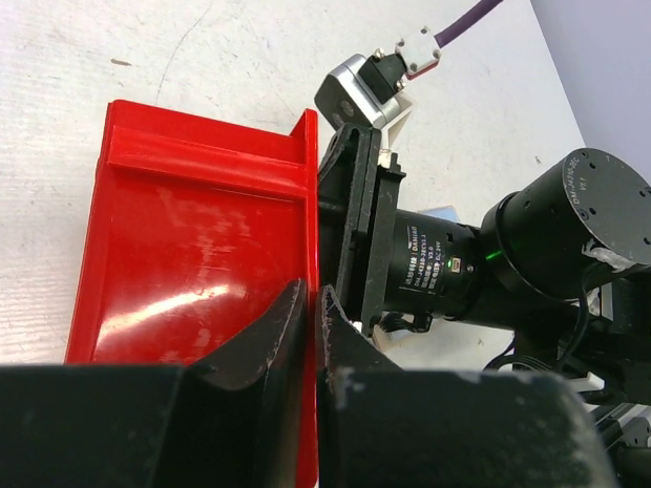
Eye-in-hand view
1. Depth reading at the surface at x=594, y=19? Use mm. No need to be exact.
693mm
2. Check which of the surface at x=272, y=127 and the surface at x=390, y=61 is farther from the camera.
the surface at x=272, y=127
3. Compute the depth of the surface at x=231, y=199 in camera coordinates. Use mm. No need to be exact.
150mm
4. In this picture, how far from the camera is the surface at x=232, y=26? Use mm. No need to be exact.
338mm
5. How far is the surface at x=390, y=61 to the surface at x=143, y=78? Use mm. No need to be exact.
173mm
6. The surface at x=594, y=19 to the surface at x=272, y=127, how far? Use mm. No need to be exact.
681mm
